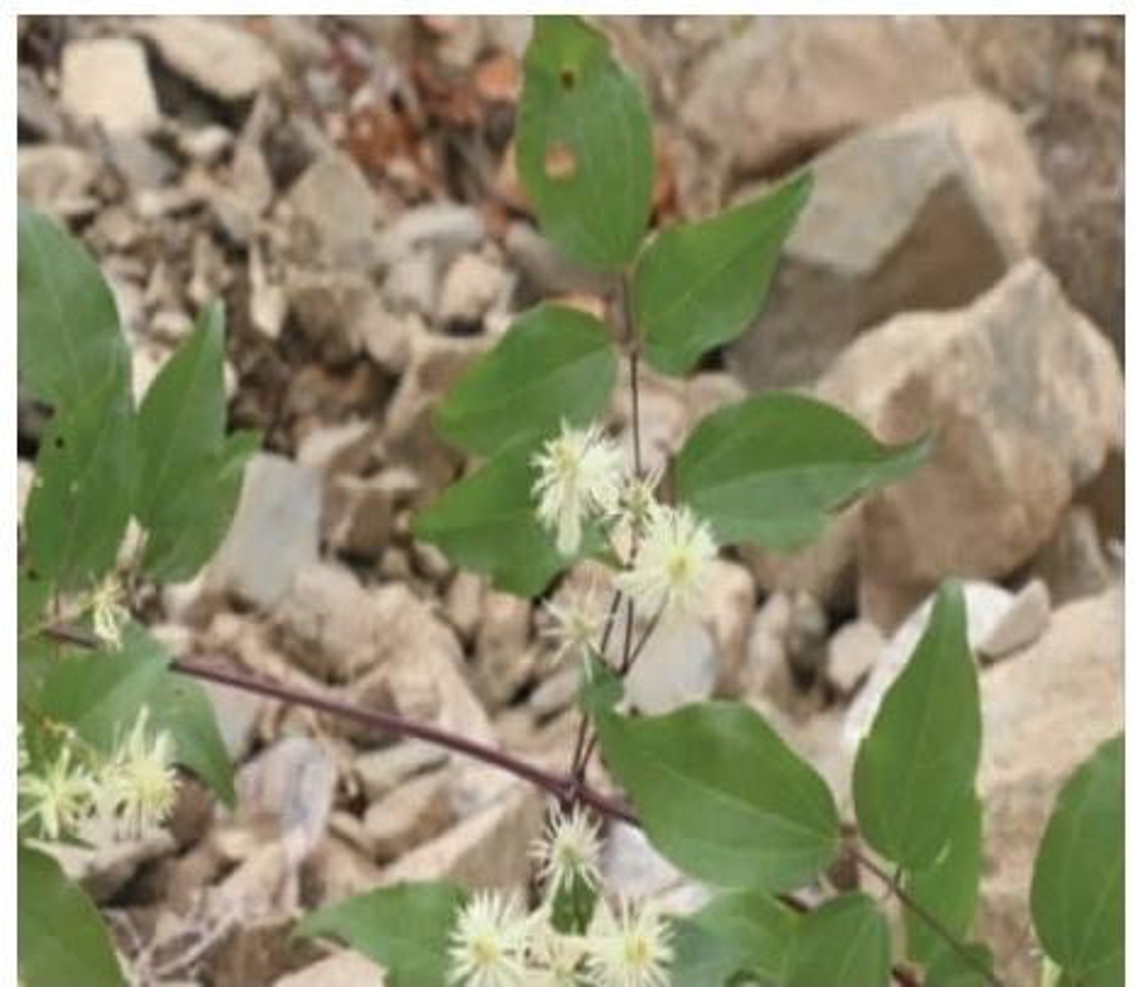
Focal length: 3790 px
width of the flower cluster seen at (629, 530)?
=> 37 mm
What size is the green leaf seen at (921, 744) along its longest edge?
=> 60 mm
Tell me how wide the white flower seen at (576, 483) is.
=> 18 mm
